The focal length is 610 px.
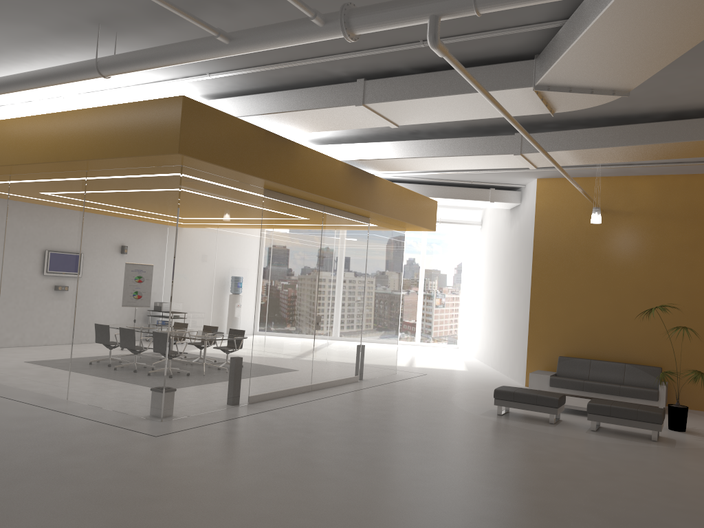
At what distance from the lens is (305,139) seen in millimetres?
11162

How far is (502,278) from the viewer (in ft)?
51.2

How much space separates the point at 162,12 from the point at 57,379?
5474 mm

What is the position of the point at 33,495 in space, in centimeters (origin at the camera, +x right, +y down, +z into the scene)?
(-259, 188, 496)

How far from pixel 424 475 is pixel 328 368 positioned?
5083 mm

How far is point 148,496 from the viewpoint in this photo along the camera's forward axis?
513 centimetres

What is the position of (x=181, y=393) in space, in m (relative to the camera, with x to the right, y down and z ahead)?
(-2.24, 1.70, 8.00)

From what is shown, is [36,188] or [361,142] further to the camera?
[361,142]

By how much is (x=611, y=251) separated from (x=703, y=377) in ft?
12.5

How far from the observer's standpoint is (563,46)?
5.56 meters

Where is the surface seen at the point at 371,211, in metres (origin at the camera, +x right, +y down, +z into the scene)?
(0.36, -0.98, 11.31)

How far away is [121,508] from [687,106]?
7.97m

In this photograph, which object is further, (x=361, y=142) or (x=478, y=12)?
(x=361, y=142)

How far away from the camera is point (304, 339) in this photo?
10.5 m

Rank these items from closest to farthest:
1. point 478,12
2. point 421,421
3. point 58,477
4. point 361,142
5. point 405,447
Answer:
point 478,12
point 58,477
point 405,447
point 421,421
point 361,142

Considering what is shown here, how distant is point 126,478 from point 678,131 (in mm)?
7747

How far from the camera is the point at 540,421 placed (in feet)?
31.0

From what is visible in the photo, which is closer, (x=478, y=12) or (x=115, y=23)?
(x=478, y=12)

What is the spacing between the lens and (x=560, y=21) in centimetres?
571

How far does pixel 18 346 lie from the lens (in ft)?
30.5

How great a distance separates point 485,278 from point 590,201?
656cm

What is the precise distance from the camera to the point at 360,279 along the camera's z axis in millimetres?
12097

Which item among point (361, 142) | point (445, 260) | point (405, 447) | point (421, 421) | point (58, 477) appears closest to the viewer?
point (58, 477)
